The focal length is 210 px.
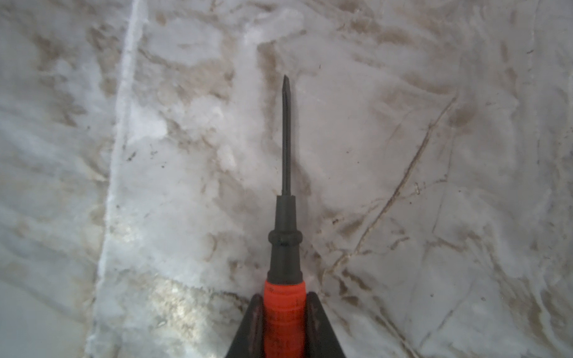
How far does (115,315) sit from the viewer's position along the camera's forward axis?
0.089m

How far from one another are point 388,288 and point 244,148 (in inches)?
3.77

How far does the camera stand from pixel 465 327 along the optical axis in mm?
108

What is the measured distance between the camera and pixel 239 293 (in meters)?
0.096

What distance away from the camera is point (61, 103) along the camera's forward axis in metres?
0.090

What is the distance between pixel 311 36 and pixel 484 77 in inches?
3.69

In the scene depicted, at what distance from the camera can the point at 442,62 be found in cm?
11.2

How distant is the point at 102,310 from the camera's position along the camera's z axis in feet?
0.292

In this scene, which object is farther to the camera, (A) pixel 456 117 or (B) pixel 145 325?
(A) pixel 456 117

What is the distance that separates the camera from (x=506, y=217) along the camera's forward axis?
0.113m

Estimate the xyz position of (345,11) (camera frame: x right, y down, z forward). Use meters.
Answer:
(0.029, -0.077, 0.107)

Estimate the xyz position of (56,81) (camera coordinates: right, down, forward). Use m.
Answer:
(-0.099, -0.039, 0.091)

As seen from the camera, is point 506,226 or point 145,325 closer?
point 145,325

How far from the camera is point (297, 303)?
0.080m

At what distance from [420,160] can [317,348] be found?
0.307ft

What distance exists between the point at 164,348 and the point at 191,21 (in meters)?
0.139

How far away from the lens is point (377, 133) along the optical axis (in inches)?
4.19

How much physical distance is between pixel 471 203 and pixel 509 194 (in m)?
0.023

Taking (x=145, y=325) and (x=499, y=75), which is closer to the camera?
(x=145, y=325)

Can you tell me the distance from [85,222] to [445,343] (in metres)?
0.180

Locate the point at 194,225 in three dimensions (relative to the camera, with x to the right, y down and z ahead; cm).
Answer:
(-4.2, 2.0, 9.5)
